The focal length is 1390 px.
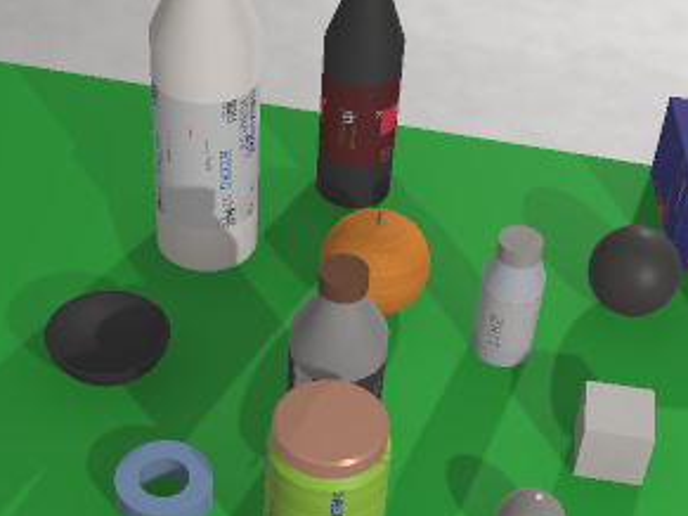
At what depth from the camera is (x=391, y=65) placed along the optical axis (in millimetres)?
1025

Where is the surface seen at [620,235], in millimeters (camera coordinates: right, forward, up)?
(197, 997, 16)

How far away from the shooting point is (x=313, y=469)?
757 mm

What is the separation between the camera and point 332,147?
1.074 metres

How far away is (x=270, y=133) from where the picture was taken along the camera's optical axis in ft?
3.851

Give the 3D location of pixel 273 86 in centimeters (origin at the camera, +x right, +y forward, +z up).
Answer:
(-11.9, 233.8, 28.7)

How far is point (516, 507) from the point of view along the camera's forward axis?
32.78 inches

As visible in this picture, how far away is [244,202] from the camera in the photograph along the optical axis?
1012mm

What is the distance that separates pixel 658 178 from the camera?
1.133 metres

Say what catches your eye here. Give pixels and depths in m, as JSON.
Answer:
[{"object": "bowl", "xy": [107, 337], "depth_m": 0.972}, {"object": "bottle", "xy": [509, 299], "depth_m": 0.938}]

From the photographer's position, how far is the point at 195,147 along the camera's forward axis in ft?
3.160
